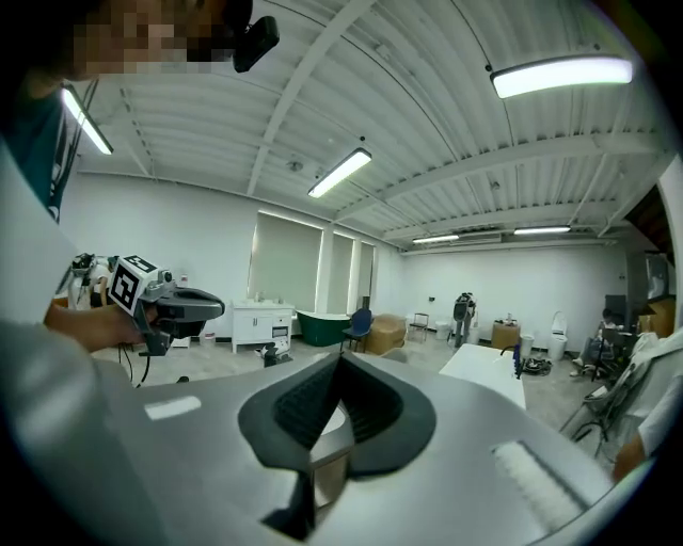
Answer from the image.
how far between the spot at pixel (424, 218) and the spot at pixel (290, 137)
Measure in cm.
313.8 centimeters
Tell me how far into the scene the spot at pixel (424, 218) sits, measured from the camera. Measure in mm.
3388 millimeters
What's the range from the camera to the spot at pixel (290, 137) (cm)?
153.4 centimeters
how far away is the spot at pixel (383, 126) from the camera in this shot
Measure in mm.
1308 millimeters
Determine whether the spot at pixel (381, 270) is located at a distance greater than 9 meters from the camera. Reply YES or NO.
NO
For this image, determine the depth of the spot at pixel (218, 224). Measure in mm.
2490 millimeters
